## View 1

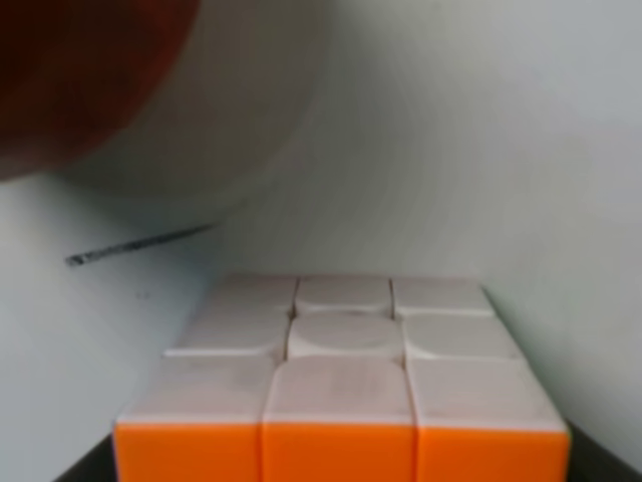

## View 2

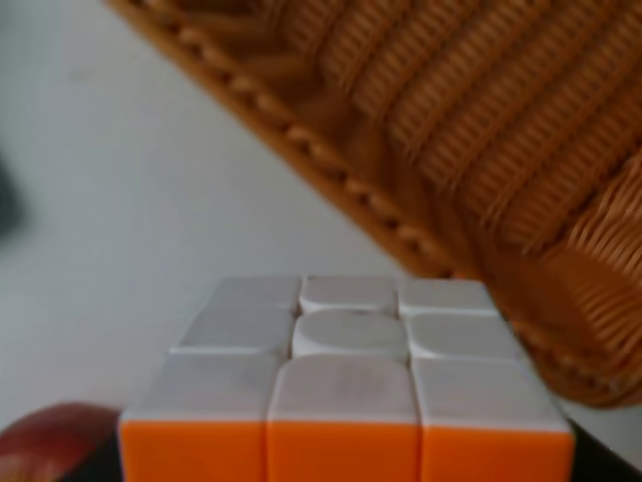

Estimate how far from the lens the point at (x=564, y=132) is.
0.295 m
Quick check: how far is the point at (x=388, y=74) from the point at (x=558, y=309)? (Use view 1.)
0.064 m
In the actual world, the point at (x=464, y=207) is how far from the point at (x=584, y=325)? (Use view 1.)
0.039 m
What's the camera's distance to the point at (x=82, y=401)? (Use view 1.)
0.150 m
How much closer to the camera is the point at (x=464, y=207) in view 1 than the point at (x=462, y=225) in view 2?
0.153 m
